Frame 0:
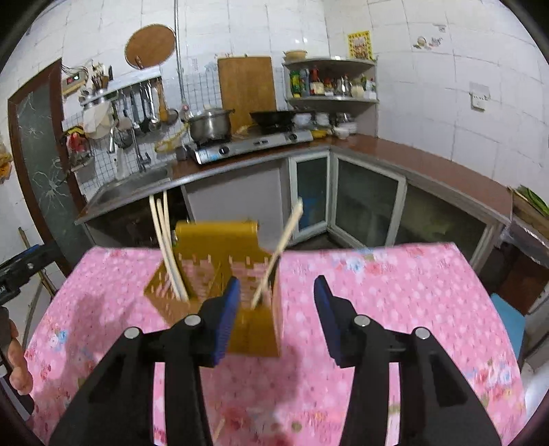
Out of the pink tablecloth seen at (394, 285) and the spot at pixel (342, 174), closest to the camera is the pink tablecloth seen at (394, 285).
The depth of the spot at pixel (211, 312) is 0.09 m.
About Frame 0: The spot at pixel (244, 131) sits 1.33 m from the camera.
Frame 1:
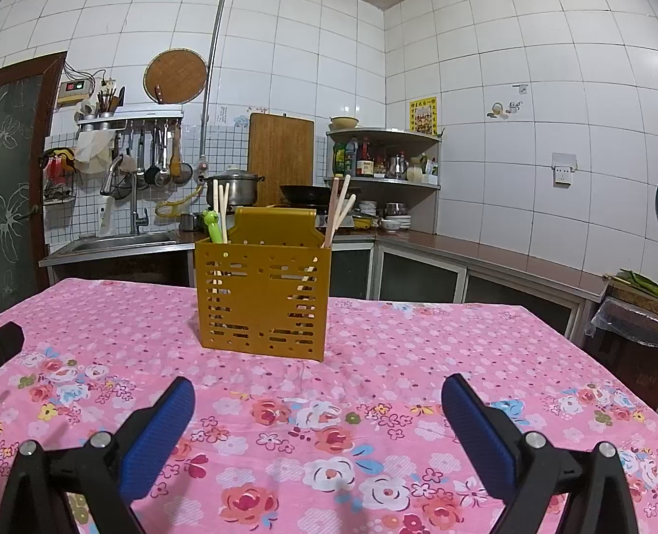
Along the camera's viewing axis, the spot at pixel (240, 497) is 0.14 m out.
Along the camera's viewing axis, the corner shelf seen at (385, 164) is 1.86 m out.
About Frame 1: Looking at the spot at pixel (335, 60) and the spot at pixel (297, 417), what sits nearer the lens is the spot at pixel (297, 417).
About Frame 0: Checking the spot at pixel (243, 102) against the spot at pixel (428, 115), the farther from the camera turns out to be the spot at pixel (243, 102).
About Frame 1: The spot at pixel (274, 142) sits 1.69 m from the camera.
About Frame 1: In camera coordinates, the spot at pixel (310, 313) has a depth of 0.32 m.
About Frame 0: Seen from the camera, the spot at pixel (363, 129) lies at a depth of 1.55 m.
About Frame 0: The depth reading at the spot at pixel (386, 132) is 1.37 m.
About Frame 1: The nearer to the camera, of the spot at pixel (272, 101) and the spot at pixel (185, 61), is the spot at pixel (185, 61).
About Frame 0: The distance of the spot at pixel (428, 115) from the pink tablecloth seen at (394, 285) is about 1.34 m.
